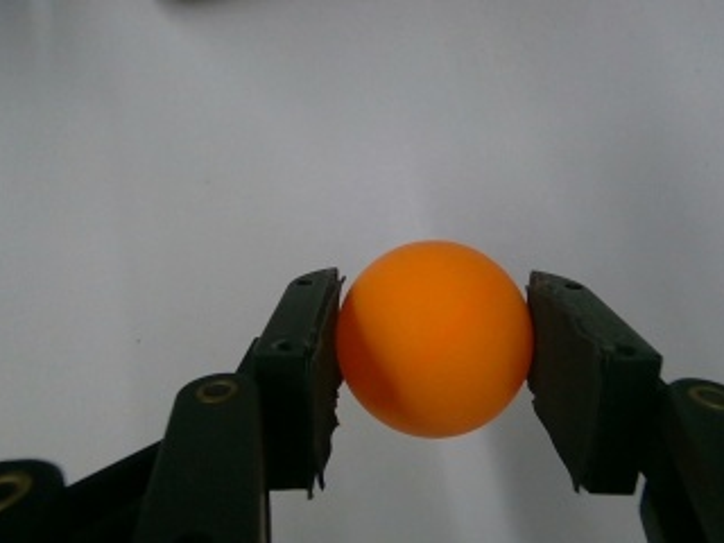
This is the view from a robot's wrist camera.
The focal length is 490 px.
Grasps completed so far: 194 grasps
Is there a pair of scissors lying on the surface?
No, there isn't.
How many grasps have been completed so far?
194 grasps
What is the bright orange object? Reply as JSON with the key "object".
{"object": "ball"}
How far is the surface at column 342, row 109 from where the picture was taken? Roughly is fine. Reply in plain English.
Roughly 22 cm.
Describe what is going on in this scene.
A dark two-fingered gripper is holding a smooth orange ball between its jaws. Behind it is a plain, pale grey-white surface that is mostly empty, with just a bit of something dark at the top edge.
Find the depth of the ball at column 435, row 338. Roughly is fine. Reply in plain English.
Roughly 7 cm from the viewpoint.
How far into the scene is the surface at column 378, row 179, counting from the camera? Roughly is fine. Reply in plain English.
21 cm, roughly.
